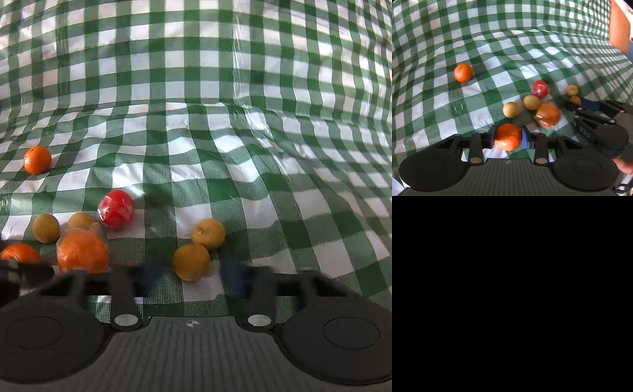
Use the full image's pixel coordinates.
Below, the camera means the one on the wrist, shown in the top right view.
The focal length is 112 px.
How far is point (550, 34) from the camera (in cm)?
31.3
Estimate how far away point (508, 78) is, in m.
0.207
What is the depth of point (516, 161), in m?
0.061
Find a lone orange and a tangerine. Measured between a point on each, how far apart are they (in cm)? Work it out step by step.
Lone orange: pixel (463, 72), depth ≈ 18.6 cm
Tangerine: pixel (508, 136), depth ≈ 12.9 cm
Offset in the image plane ≈ 12.3 cm
Depth offset = 18.6 - 12.9 = 5.7 cm
Distance = √(offset in the image plane² + depth offset²) = √(12.3² + 5.7²) = 13.6 cm
